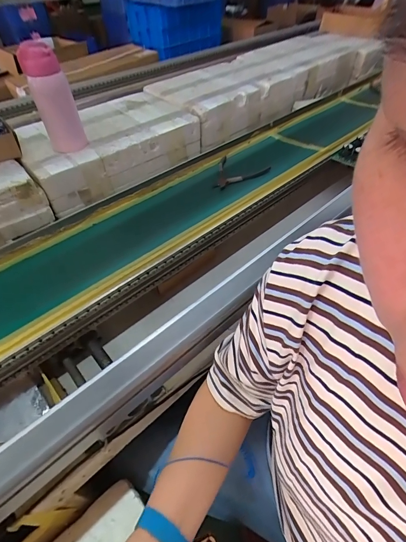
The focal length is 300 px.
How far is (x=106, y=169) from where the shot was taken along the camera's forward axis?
71.2 centimetres

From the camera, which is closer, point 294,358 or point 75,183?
point 294,358

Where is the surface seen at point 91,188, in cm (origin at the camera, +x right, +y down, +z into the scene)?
(-26.3, -19.6, 70.9)

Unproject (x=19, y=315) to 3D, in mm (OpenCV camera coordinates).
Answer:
(-343, 83, 561)

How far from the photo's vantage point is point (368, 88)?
1056 millimetres

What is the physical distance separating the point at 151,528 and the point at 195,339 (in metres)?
0.209

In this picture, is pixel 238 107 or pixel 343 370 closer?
pixel 343 370

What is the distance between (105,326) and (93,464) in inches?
8.26

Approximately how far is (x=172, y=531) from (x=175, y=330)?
21.5cm

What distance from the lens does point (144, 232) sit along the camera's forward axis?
56.4cm

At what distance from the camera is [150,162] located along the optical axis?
781 millimetres

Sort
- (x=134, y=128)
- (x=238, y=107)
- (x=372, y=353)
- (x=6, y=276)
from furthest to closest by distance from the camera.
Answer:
(x=238, y=107) → (x=134, y=128) → (x=6, y=276) → (x=372, y=353)

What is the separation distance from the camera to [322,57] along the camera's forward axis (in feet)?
3.843

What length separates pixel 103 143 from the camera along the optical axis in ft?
2.344

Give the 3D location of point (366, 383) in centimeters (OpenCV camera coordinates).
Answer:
(11.8, 8.1, 21.6)

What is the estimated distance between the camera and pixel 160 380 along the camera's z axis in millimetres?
412

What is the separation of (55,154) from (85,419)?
586 millimetres

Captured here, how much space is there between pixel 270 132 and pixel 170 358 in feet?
2.319

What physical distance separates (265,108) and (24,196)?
0.790 metres

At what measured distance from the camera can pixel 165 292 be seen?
60.7 cm

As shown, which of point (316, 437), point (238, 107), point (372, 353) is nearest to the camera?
point (372, 353)

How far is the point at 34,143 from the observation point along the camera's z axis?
702 mm
